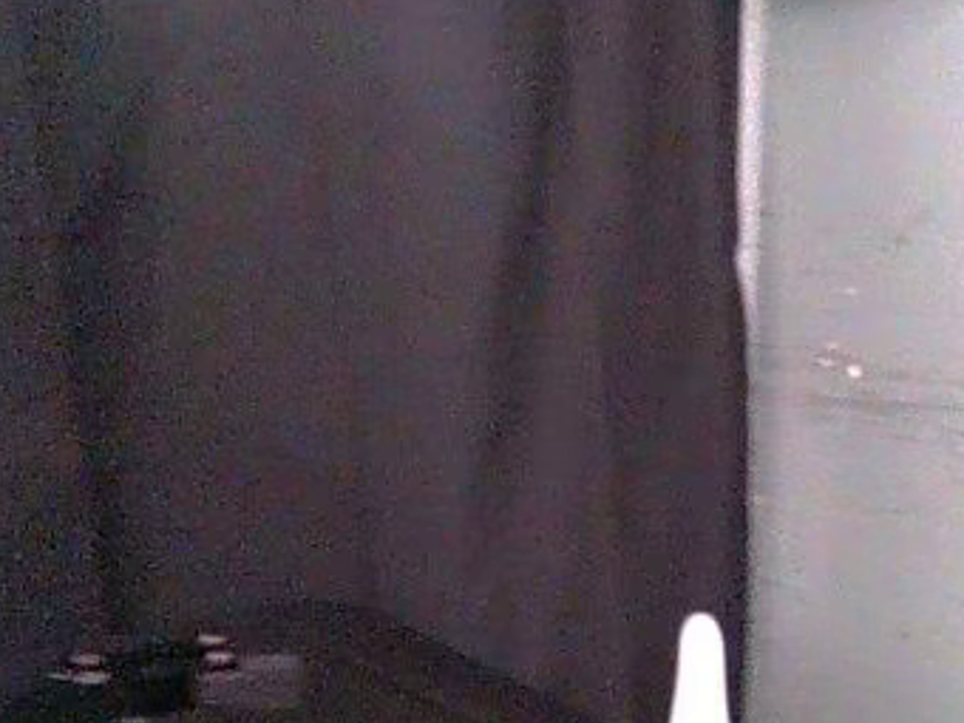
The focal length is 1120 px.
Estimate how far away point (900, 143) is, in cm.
78.9
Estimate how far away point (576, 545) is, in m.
0.923
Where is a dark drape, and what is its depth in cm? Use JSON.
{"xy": [381, 66], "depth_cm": 78.4}
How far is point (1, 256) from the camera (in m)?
0.693
